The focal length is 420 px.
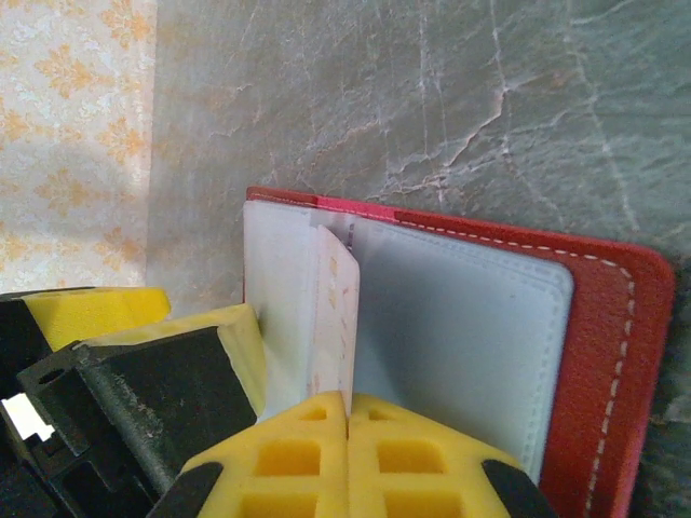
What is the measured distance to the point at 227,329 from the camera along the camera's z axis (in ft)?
0.435

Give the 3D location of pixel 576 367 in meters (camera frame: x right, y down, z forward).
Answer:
(0.035, 0.017, 0.064)

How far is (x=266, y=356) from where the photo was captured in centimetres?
16.6

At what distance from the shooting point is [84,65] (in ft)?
1.658

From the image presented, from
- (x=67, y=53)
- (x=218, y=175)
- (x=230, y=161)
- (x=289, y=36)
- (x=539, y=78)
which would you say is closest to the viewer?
(x=539, y=78)

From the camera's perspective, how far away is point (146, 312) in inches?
8.74

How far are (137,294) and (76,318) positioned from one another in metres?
0.030

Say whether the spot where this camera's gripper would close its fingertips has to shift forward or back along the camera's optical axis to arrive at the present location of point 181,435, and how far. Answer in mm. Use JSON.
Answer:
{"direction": "forward", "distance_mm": 25}

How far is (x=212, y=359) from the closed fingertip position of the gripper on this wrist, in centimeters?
5.4

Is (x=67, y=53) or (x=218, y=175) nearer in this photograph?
(x=218, y=175)

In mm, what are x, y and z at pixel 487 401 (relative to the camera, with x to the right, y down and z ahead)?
(25, 27, 77)

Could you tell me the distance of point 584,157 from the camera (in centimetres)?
6.8

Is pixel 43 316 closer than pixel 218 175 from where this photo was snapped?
Yes

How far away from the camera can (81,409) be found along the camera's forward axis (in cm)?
10.6

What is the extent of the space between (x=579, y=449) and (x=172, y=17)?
48.9 cm

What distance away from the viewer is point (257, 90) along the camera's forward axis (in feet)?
0.653

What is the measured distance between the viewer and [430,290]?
3.57 inches

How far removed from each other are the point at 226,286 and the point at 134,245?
0.404 meters

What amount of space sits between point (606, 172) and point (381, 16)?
0.079 metres

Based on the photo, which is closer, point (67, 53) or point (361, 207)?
point (361, 207)

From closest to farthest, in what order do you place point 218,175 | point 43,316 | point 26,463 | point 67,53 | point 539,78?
point 539,78 < point 26,463 < point 43,316 < point 218,175 < point 67,53

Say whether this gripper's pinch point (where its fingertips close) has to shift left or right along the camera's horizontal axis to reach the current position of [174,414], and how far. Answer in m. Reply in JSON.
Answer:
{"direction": "left", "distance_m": 0.050}

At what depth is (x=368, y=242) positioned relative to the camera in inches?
4.39

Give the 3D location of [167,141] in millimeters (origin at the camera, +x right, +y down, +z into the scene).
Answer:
(-184, -115, 425)

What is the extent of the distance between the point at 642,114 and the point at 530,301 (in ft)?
0.105

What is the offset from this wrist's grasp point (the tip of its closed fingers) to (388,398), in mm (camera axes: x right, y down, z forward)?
(9, 0, 10)

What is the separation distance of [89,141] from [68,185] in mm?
60
